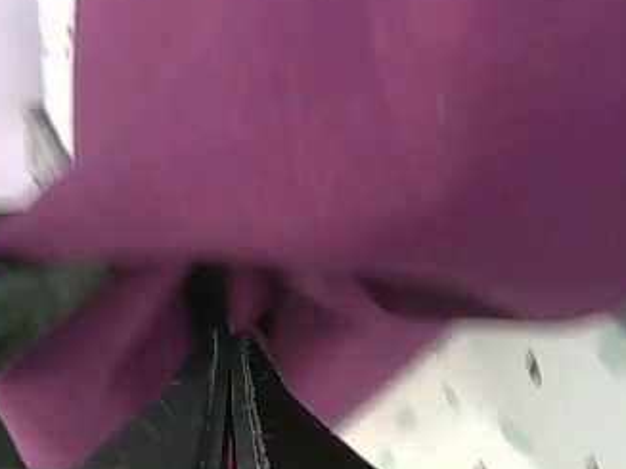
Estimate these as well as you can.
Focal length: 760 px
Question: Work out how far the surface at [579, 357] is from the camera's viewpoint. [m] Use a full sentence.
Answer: Looking through the camera, the surface at [579, 357] is about 0.164 m away.

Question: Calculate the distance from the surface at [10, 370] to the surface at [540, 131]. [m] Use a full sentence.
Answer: The estimated distance from the surface at [540, 131] to the surface at [10, 370] is 0.126 m.

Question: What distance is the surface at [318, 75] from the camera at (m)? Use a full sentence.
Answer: From the look of it, the surface at [318, 75] is 0.103 m from the camera.

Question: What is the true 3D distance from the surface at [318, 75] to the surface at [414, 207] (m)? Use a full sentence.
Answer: The 3D distance between the surface at [318, 75] and the surface at [414, 207] comes to 0.022 m.

